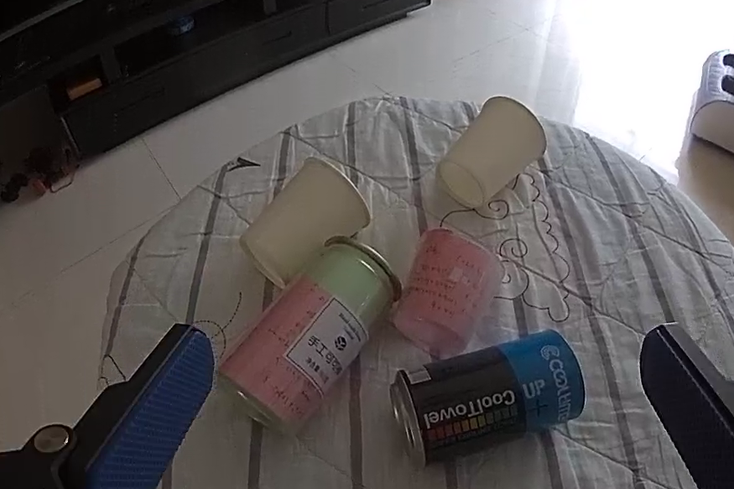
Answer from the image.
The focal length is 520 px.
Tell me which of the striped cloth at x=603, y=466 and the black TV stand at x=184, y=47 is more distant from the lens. the black TV stand
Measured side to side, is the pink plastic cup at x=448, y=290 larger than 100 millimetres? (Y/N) N
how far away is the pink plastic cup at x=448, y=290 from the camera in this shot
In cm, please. 34 centimetres
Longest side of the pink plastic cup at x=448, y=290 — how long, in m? 0.09 metres
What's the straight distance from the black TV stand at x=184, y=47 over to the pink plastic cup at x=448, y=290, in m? 1.55 metres
